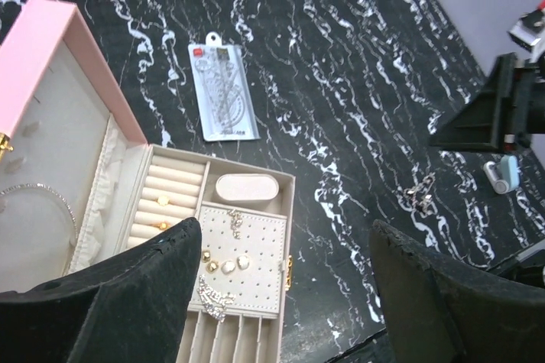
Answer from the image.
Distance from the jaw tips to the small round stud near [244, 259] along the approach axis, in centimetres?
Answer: The small round stud near [244, 259] is 7.9cm ahead.
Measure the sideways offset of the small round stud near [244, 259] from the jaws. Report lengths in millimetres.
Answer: Around 44mm to the left.
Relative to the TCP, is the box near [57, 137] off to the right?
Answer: no
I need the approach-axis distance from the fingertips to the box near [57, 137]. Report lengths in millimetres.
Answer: It's 91mm.
